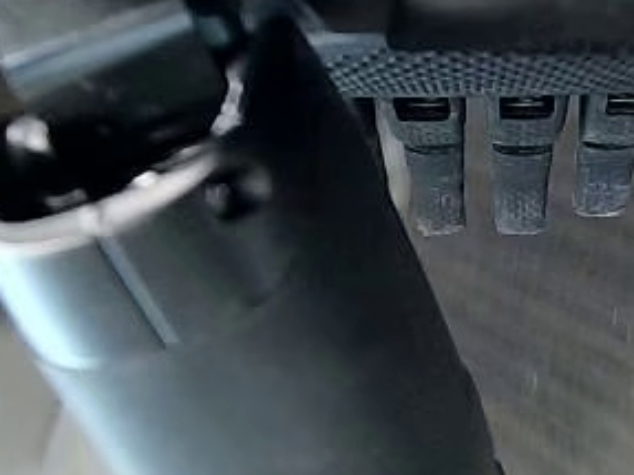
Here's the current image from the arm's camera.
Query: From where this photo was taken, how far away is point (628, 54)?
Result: Approximately 6.7cm.
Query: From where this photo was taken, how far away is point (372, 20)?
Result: Approximately 6.0cm.
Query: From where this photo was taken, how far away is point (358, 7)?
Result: Approximately 5.7cm.
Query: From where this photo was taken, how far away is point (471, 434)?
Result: Approximately 6.5cm.
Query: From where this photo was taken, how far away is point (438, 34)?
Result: Approximately 6.0cm.
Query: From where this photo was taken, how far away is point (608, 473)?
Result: Approximately 65.8cm.
